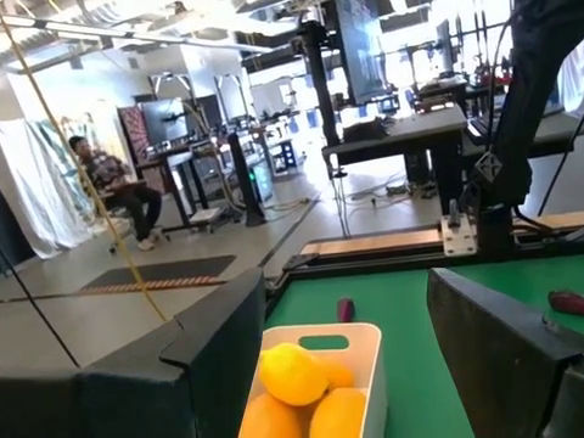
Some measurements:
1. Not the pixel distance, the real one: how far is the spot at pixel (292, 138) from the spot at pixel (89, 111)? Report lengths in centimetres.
238.6 cm.
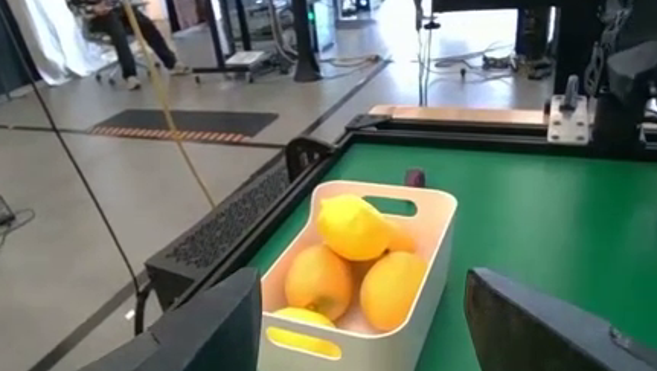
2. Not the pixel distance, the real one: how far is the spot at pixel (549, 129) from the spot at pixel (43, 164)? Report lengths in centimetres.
335.3 cm.
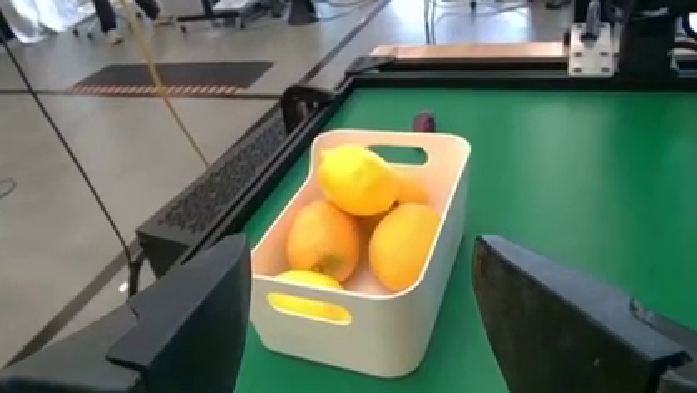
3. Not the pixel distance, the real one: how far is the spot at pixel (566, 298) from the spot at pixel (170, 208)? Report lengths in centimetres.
111.5 cm.
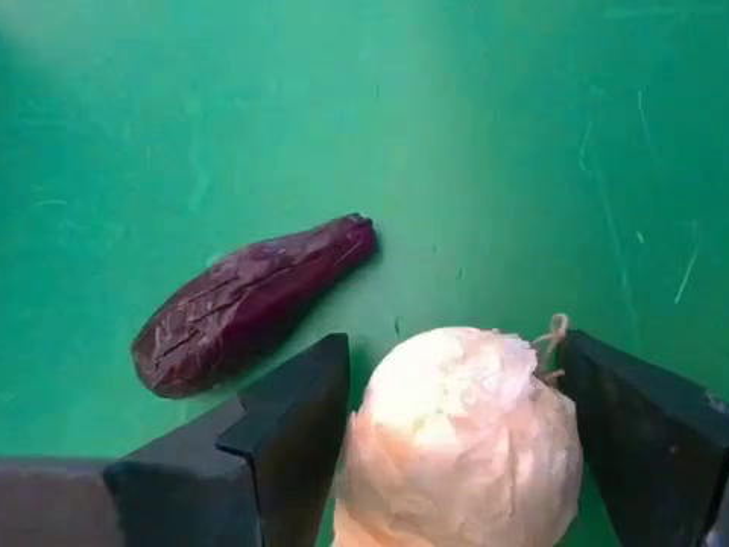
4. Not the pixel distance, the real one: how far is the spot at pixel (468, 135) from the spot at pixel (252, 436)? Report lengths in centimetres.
8.8 cm.
